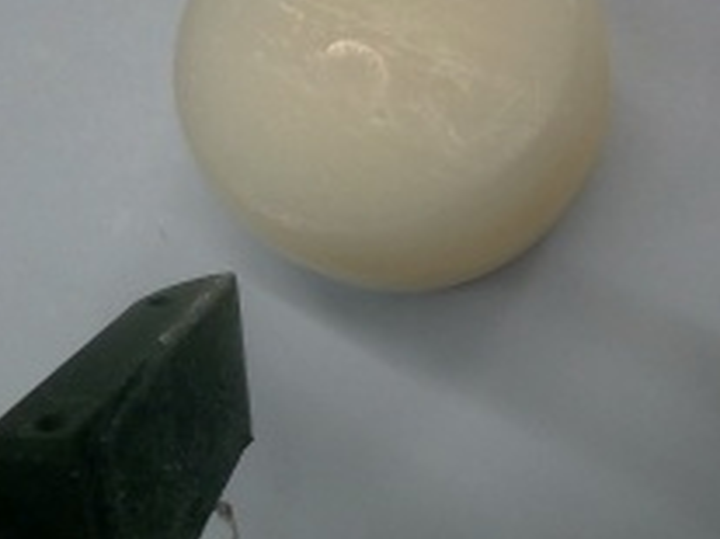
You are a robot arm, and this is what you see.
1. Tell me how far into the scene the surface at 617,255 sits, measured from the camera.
0.124 m
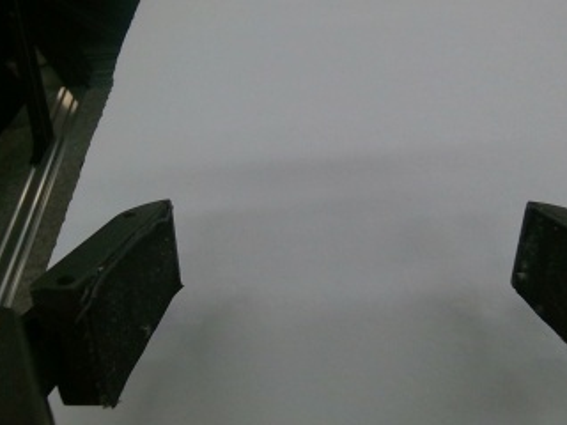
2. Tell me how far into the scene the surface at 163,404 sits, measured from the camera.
0.118 m
